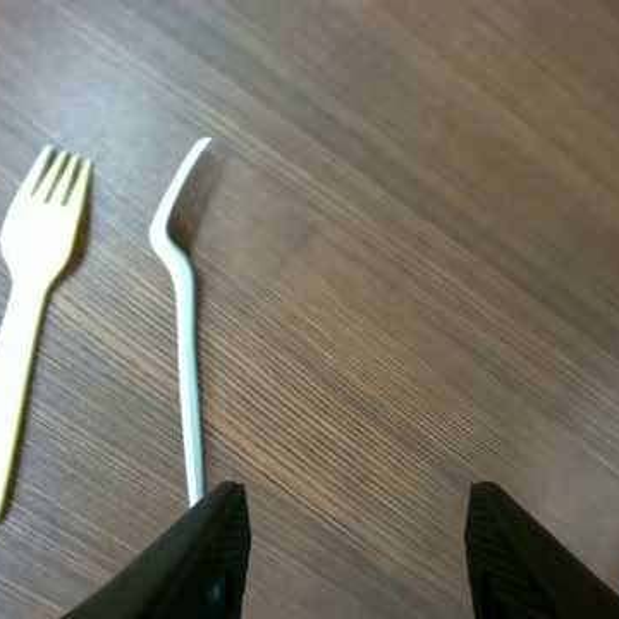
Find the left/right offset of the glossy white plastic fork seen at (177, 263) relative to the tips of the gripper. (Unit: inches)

Something like 3.1 inches left.

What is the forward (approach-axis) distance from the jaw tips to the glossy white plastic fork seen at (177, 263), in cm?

15.0 centimetres forward.

